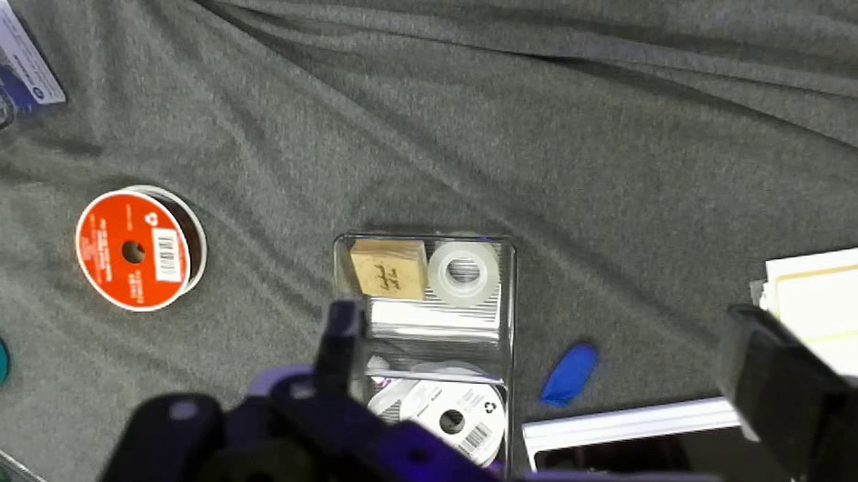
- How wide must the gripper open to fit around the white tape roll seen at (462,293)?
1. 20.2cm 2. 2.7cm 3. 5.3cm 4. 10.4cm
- 3. 5.3cm
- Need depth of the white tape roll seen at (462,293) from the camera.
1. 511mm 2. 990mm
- 1. 511mm
